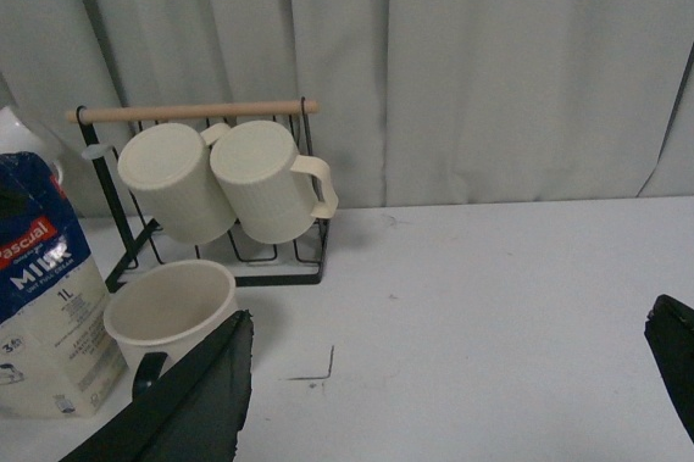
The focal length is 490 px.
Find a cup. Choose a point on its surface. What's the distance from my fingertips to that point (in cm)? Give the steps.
Where the fingertips would meet: at (428, 313), depth ≈ 10.0 cm
Cup: at (171, 309), depth ≈ 41.4 cm
Forward = object depth - fingertip depth = 41.4 - 10.0 = 31.4 cm
Right of the fingertips ≈ -19.6 cm
Down from the fingertips ≈ 6.7 cm
Straight-line distance = √(forward² + right² + down²) = √(31.4² + (-19.6)² + 6.7²) = 37.6 cm
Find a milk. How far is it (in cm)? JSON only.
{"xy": [43, 290], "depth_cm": 33.1}
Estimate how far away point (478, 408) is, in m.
0.376
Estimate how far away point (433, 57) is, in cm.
49.5
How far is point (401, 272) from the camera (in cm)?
52.1
